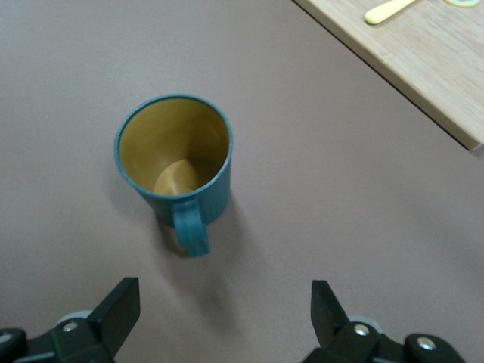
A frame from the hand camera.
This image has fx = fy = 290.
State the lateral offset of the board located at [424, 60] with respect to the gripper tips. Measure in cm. Something like 22.9 centimetres right.
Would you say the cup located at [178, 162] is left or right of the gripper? Confirmed: left.
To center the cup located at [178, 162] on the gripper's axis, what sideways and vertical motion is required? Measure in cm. Go 5.6 centimetres left and 7.2 centimetres up.
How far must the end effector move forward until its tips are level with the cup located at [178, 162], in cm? Around 14.0 centimetres forward.
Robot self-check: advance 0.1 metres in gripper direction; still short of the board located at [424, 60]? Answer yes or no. Yes
